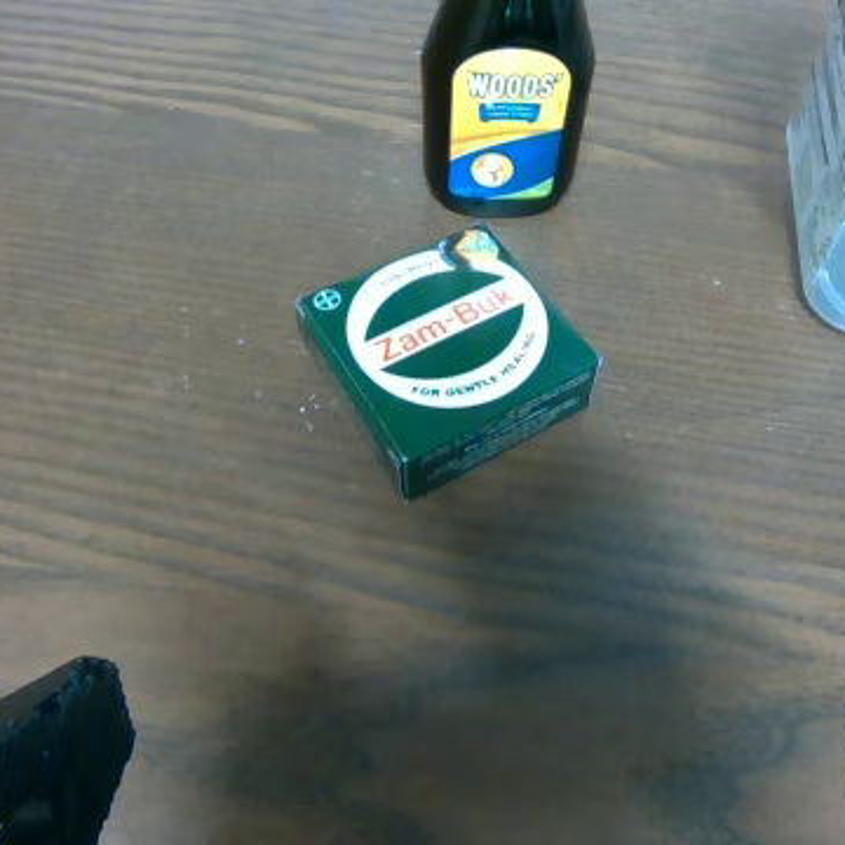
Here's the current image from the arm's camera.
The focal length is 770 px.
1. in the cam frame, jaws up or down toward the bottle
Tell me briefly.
Up, as the camera sees it.
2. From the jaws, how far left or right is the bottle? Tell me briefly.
About 11 mm right.
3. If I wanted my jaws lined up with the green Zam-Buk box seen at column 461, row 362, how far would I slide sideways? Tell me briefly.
2 mm left, approximately.
